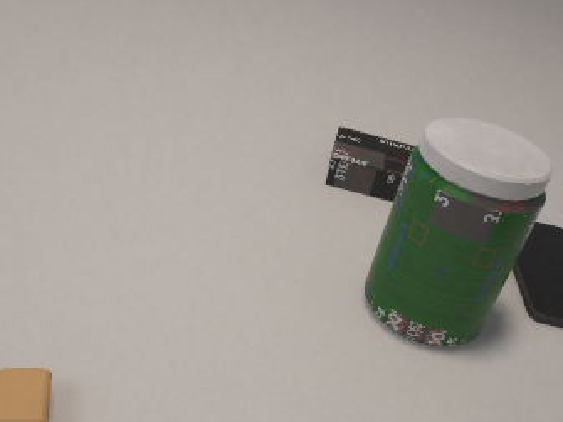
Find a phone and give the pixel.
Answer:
[560, 284]

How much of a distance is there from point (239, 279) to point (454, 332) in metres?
0.148

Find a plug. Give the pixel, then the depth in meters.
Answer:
[19,409], 0.330 meters

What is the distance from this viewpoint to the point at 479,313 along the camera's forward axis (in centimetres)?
45.0

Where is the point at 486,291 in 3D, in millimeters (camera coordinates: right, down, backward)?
(130, 51, -437)

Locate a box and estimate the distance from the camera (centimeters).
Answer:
[367,163], 60.6 centimeters

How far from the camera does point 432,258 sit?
0.425 m

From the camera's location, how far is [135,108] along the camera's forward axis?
0.665 metres

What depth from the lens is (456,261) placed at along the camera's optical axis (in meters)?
0.420

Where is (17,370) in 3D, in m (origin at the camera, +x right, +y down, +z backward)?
(-0.135, 0.082, -0.349)

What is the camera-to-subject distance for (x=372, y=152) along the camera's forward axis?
24.73 inches

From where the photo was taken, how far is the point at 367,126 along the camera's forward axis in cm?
74.4

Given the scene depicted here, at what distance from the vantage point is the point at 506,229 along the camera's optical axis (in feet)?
1.340

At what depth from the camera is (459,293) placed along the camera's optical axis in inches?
17.03

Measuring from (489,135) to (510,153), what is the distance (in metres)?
0.023
